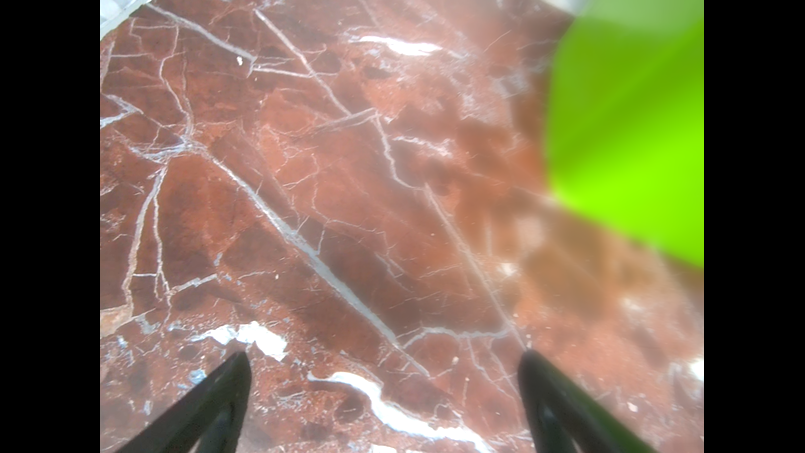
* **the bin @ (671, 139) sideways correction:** 17.8 centimetres to the right.
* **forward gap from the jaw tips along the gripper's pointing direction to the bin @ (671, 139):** 10.5 centimetres.
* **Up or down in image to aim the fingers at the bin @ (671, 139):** Up.
